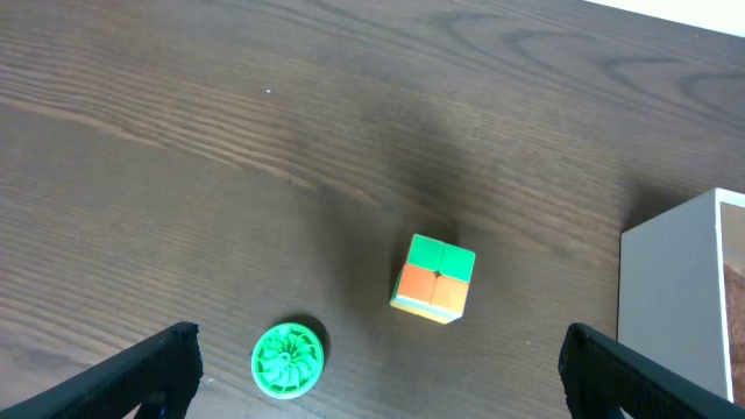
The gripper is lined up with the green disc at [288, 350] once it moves 6.3 cm to the left and 14.1 cm down.
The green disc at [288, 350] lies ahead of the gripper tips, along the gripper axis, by 13.0 cm.
